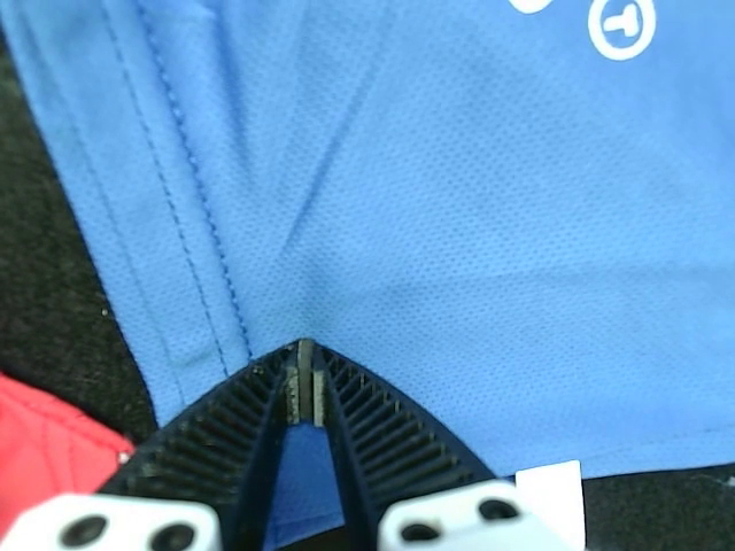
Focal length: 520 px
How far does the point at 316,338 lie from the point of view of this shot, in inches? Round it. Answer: 5 inches
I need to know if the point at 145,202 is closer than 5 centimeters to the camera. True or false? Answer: false
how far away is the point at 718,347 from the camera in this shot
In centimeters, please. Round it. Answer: 13 centimeters
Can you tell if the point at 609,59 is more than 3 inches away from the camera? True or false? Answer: true
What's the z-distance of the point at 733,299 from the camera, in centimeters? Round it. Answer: 13 centimeters
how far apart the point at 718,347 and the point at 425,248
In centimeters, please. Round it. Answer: 8 centimeters
